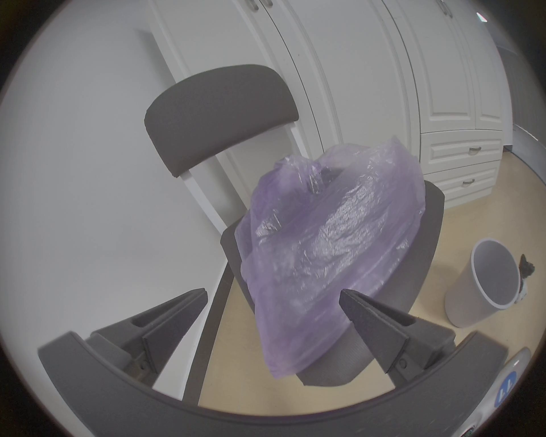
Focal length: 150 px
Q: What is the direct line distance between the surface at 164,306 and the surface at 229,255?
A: 0.224 m.
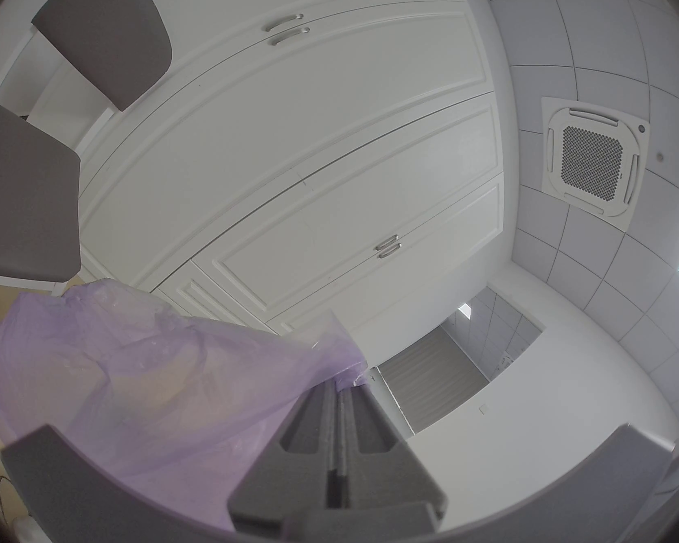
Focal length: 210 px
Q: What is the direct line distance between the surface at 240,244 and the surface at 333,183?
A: 0.351 m.
